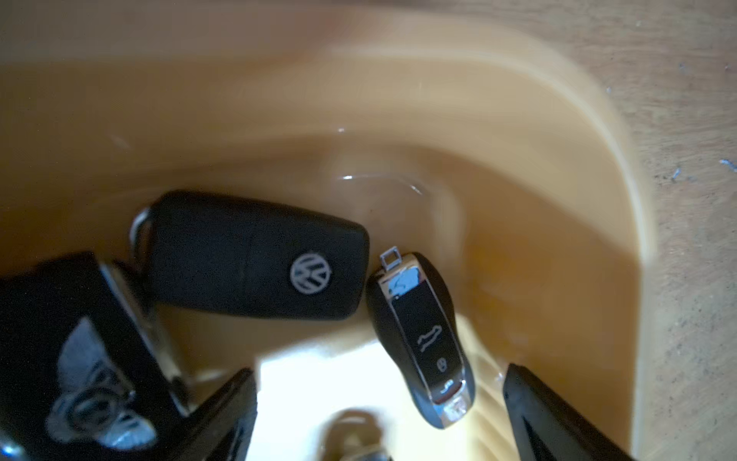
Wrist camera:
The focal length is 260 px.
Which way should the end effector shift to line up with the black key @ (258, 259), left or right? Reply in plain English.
In the photo, the black key @ (258, 259) is found to the left of the gripper.
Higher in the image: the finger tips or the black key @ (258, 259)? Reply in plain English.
In the image, the black key @ (258, 259) appears higher than the finger tips.
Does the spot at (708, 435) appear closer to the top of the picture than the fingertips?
No.
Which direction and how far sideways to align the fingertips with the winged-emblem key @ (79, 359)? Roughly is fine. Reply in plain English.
Seen from the wrist camera, the winged-emblem key @ (79, 359) is offset from the fingertips by 8cm to the left.
